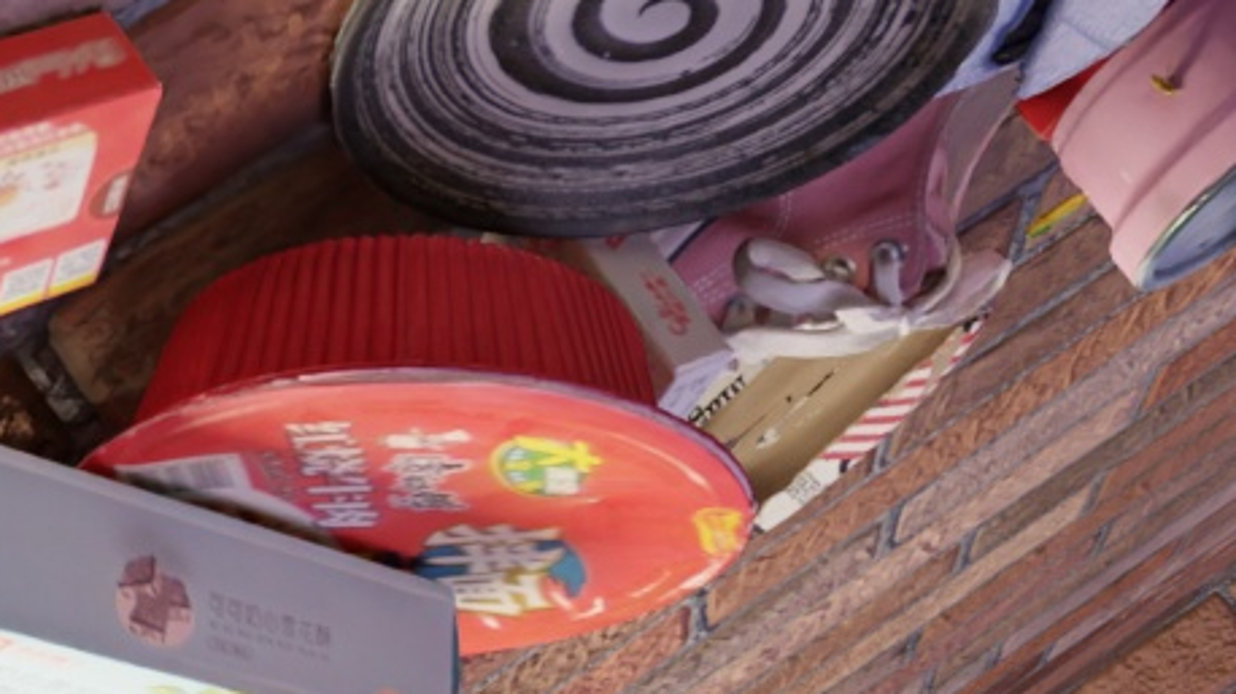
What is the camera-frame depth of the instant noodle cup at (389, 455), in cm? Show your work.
Edge pixels: (191, 300), (728, 567)
Actual size parallel to the image plane ≈ 16.9 cm
Apparent size = √((728 − 191)² + (567 − 300)²) = 600 px
Focal length ≈ 2480 px
Depth = focal length × actual size / apparent size = 2480 × 16.9 / 600 = 69.9 cm
